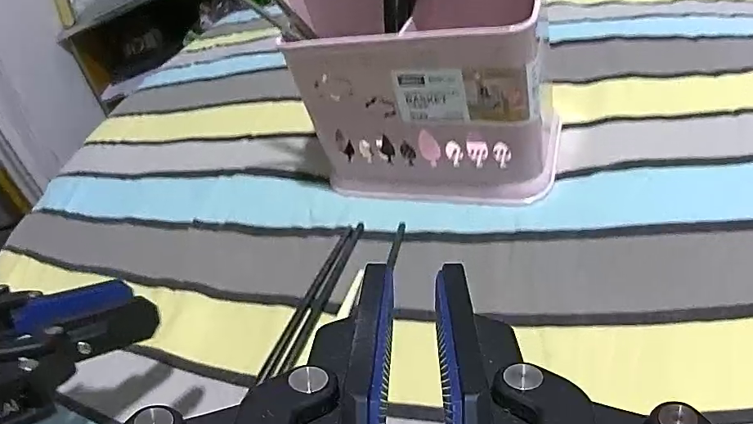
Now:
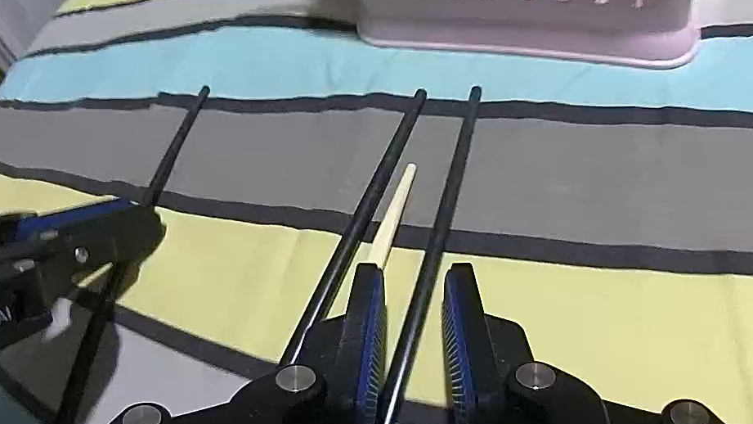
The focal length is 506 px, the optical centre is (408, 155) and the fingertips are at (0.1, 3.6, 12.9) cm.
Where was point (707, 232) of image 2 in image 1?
[533, 304]
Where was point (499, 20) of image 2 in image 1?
[417, 179]
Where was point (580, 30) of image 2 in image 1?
[469, 184]
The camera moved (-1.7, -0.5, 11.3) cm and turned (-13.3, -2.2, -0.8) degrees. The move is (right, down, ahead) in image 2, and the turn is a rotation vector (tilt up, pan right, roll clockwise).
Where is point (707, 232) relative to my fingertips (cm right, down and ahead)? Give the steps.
Same point in image 1: (533, 304)
Lens distortion: too large to triangulate
Depth ~ 12.5 cm
Right of the camera ~ 8.5 cm
Down from the camera ~ 2.2 cm
From the fingertips = (right, down, depth) - fingertips = (8.5, 2.2, 12.5) - (0.1, 3.6, 12.9) = (8.4, -1.4, -0.4) cm
Between the fingers? no
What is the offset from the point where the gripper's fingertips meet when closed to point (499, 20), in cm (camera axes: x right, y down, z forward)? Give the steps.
Same point in image 1: (417, 179)
Lens distortion: small
With the camera's turn undone = (417, 179) rotated by (13.3, 2.2, 0.8) degrees = (437, 61)
Parallax in x = 437 - 499 = -62 px
Pixels from centre = 437 - 408 = 29 px
Depth = (focal length * move right - pixels from centre * move ahead) / parallax = (506 * (-1.7) - 29 * 11.3) / (-62) = (-860.2 - 327.7) / (-62) = -1187.9 / (-62) = 19.2 cm
Right of the camera ~ 3.6 cm
Down from the camera ~ -5.3 cm
From the fingertips = (right, down, depth) - fingertips = (3.6, -5.3, 19.2) - (0.1, 3.6, 12.9) = (3.5, -8.9, 6.3) cm
Between the fingers? no
